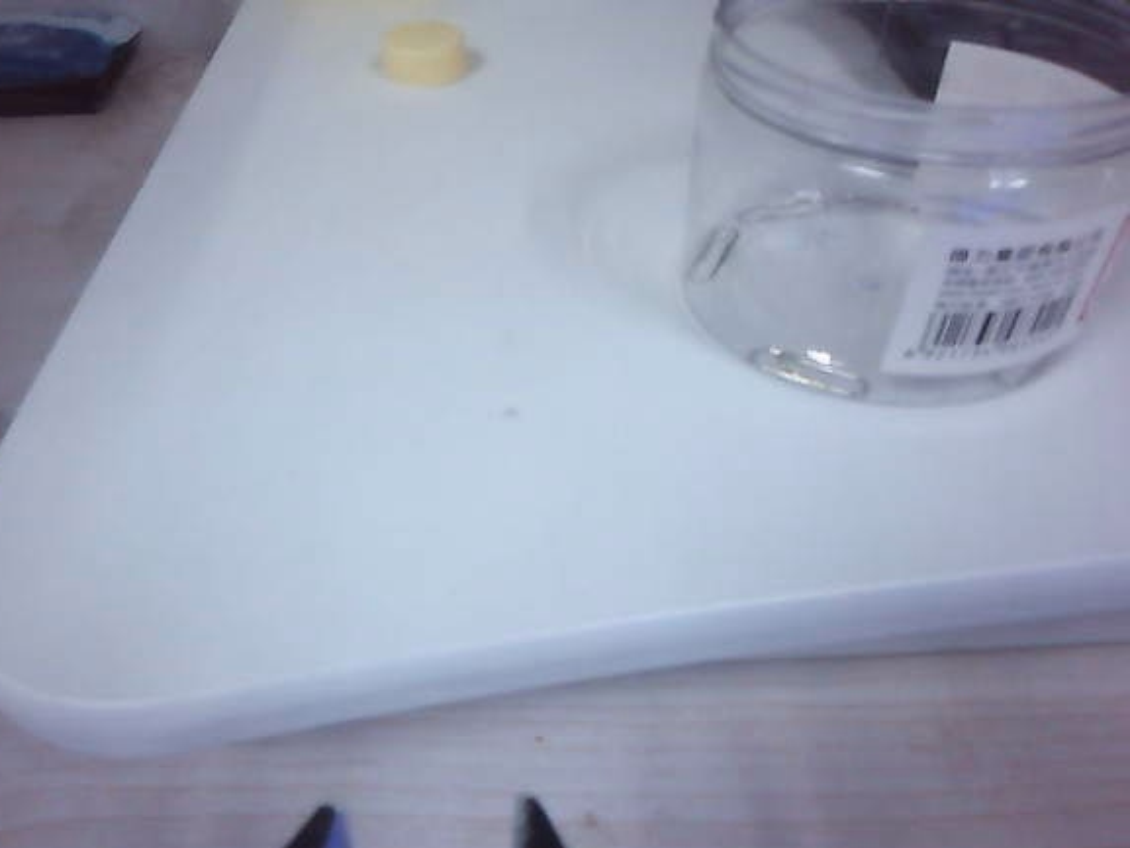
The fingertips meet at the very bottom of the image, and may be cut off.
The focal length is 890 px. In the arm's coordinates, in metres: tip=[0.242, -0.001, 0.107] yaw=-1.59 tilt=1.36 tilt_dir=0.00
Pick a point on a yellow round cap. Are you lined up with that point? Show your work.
Yellow round cap: at (422, 53)
Where the gripper would land, going straight down: below the picture
Gap right in the picture ≈ -0.033 m
Gap up in the picture ≈ 0.307 m
Picture right, in the arm's axes = (cos(yaw), sin(yaw)) = (cos(-1.59), sin(-1.59)) = (-0.019, -1.000)
Picture up, in the arm's axes = (-sin(yaw), cos(yaw)) = (1.000, -0.019)
Move = gap right · picture right + gap up · picture up = -0.033 · (-0.019, -1.000) + 0.307 · (1.000, -0.019) = (0.308, 0.027) m
Target = tip + move = (0.242, -0.001) + (0.308, 0.027) = (0.550, 0.026) m
Distance to move = √(0.308² + 0.027²) = 0.309 m
Lined up (within 0.02 m)? 0.309 ≥ 0.02, so no
